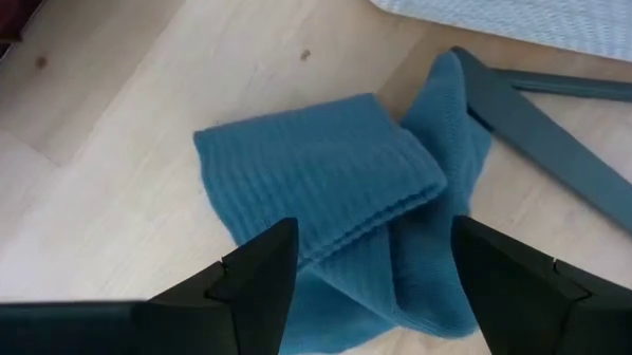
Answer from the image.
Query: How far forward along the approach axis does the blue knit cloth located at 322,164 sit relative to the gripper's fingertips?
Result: 0.027 metres
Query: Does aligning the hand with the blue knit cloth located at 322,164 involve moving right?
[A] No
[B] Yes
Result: [A] No
